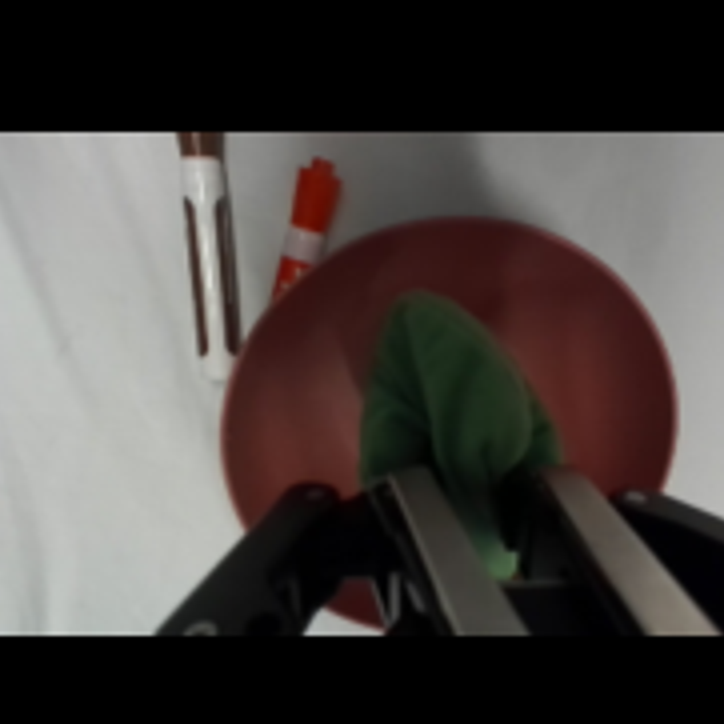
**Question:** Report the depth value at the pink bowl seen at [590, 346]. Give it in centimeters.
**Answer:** 20.1 centimetres

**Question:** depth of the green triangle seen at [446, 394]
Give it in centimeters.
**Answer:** 12.7 centimetres

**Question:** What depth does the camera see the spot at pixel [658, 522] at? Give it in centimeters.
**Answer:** 9.7 centimetres

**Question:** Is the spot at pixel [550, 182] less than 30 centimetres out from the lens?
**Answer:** Yep

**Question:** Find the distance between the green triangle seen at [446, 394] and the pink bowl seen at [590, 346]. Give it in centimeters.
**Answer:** 10.4 centimetres

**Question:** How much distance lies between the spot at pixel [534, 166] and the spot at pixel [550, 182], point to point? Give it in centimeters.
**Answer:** 1.0 centimetres

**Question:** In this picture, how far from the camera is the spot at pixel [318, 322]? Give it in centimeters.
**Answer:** 19.9 centimetres

